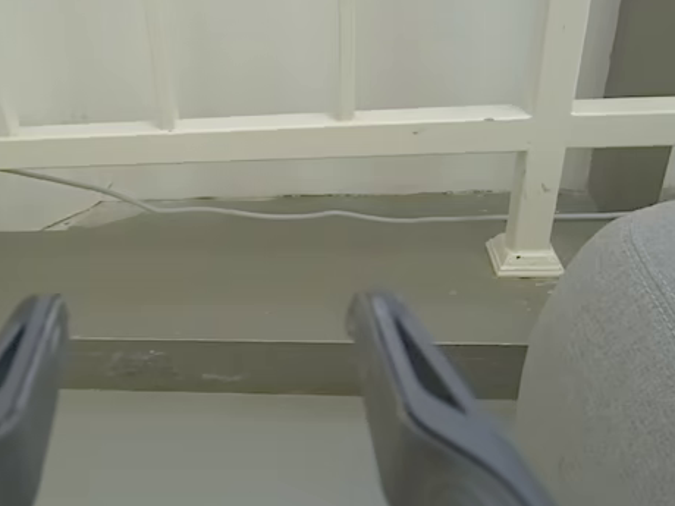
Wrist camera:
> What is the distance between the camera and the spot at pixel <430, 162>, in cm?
106.7 cm
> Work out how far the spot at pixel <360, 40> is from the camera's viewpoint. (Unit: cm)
99.5 cm
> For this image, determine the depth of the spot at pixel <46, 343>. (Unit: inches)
3.5 in
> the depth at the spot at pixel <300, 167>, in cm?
105.9 cm
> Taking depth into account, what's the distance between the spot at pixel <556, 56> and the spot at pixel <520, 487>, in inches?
29.2 in
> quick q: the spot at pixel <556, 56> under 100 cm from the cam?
yes
